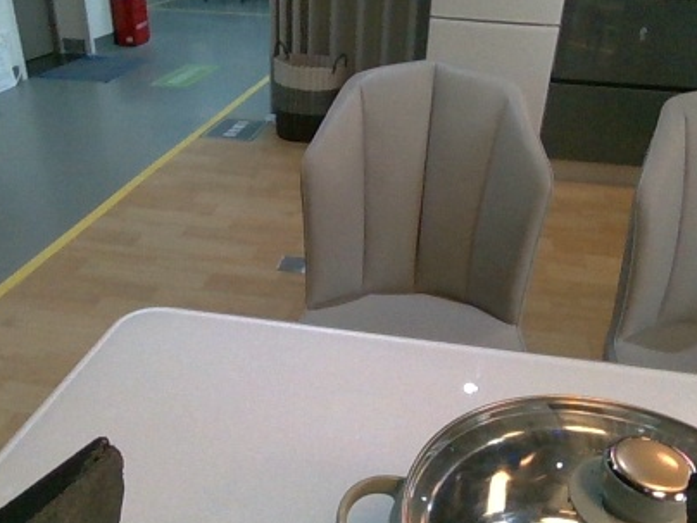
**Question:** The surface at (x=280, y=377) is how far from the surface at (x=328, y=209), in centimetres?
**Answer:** 69.1cm or so.

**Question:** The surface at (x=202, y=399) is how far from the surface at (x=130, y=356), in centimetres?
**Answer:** 11.5cm or so.

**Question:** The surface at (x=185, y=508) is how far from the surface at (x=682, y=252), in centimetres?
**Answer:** 114.1cm or so.

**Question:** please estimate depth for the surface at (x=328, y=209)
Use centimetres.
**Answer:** 138.2cm or so.

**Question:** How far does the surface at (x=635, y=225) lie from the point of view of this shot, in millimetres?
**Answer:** That's 1305mm.

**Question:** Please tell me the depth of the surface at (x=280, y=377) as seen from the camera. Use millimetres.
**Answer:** The camera is 729mm from the surface at (x=280, y=377).

